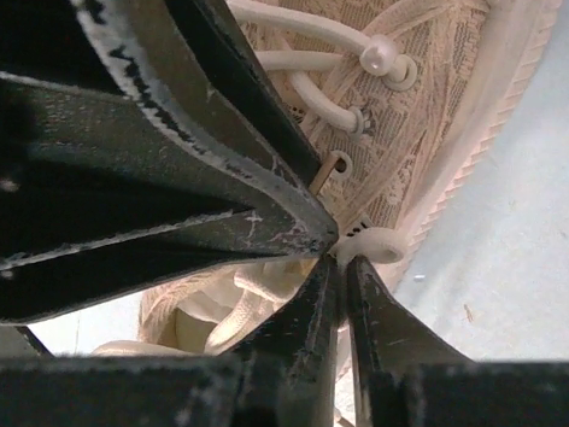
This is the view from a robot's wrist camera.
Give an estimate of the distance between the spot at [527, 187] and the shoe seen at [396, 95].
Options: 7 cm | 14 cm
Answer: 7 cm
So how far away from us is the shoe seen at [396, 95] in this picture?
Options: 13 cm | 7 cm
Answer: 13 cm
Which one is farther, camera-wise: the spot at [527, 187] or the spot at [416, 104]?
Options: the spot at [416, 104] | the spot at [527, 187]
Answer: the spot at [527, 187]
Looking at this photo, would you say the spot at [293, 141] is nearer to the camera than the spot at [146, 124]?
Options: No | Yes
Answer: No
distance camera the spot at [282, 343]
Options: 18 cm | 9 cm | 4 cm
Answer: 9 cm
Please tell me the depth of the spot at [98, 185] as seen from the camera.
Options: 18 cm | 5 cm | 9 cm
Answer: 9 cm
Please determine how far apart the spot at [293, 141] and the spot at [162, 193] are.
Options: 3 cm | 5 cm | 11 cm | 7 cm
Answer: 5 cm
